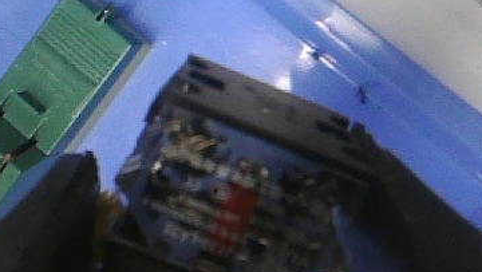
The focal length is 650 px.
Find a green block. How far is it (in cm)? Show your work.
Location: (70, 63)
Endpoints: (4, 76), (68, 132)
Span in pixels = √((68 − 4)² + (132 − 76)²) = 85 px
Actual span ≈ 4.2 cm
Depth = focal length × actual span / span in pixels = 650 × 4.2 / 85 = 32.1 cm
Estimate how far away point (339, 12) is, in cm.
28.4
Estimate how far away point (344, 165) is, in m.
0.106
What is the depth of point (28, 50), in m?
0.314
